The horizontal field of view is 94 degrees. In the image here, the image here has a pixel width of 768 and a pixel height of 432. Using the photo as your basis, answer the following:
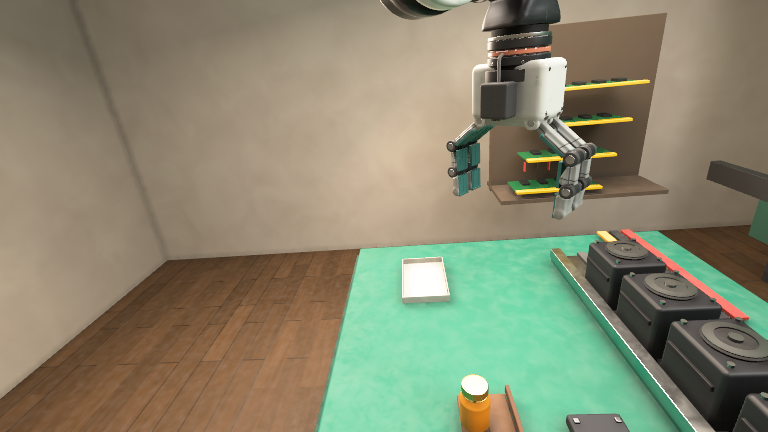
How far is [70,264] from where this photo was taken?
2272 millimetres

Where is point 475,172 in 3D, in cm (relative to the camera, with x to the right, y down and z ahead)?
(12.3, -5.9, 48.8)

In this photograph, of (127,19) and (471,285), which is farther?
(127,19)

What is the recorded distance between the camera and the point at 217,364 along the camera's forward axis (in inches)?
75.95

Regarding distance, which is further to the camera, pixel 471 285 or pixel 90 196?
pixel 90 196

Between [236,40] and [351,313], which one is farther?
[236,40]

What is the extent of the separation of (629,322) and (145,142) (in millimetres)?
3166

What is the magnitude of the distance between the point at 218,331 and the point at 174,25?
2034 millimetres

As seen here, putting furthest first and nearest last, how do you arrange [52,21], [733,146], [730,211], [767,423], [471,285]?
1. [730,211]
2. [733,146]
3. [52,21]
4. [471,285]
5. [767,423]

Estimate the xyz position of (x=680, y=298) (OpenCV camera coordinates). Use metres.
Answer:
(0.583, 0.162, 0.713)

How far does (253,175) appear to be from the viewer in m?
2.817

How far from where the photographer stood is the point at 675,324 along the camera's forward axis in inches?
26.01

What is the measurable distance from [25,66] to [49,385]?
5.855ft

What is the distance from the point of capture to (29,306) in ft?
6.619

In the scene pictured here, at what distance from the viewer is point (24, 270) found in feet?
6.576

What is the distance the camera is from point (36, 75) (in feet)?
7.027

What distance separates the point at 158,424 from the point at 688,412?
1920mm

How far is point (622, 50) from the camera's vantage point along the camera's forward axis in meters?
1.544

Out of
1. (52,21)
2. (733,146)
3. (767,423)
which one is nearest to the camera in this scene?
(767,423)

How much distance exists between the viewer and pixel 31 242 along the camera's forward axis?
205.1 centimetres

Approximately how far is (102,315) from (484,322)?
268.8 cm

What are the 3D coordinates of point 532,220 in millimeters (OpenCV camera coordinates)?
(1165, 35, 2844)

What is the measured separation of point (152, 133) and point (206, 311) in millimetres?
1417
